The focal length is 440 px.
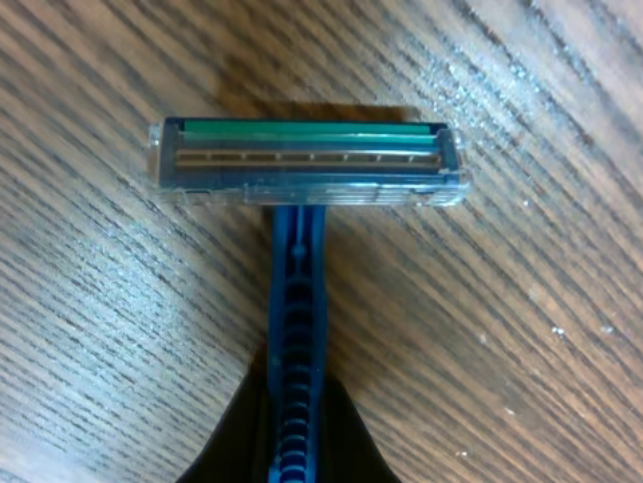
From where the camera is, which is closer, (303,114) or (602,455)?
(303,114)

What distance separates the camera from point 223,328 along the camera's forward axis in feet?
0.291

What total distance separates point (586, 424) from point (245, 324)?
0.265 ft

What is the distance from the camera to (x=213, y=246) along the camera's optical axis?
8.1cm

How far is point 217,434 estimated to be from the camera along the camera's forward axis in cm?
6.6

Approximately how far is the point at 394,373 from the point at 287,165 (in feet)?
0.173

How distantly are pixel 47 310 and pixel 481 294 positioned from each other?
88 mm

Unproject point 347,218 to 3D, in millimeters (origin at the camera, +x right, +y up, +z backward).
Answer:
(5, 4, -80)

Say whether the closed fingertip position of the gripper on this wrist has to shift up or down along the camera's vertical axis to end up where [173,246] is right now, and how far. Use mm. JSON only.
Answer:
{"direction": "up", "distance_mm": 33}

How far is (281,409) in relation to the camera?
79mm

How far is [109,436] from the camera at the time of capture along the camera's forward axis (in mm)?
100

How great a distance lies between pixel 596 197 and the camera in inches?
3.17

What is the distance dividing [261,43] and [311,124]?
15mm

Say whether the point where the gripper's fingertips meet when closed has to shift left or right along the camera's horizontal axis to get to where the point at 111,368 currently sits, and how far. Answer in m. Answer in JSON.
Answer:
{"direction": "left", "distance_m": 0.038}

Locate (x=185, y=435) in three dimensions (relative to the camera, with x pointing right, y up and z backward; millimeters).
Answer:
(-32, -46, -100)

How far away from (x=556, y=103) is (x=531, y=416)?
6.8 cm

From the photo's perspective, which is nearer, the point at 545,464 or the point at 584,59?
the point at 584,59

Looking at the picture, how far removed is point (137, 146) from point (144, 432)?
0.068 metres

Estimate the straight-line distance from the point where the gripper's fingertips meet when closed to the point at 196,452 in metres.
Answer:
0.029

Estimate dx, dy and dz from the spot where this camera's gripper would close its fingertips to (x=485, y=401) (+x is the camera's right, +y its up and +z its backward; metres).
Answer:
(0.044, -0.002, -0.004)

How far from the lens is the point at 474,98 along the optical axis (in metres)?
0.073

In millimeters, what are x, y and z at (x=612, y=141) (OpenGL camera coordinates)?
(49, 17, -77)

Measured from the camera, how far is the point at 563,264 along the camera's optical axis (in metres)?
0.086

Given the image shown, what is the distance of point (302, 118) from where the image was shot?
73 millimetres

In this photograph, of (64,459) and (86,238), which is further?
(64,459)
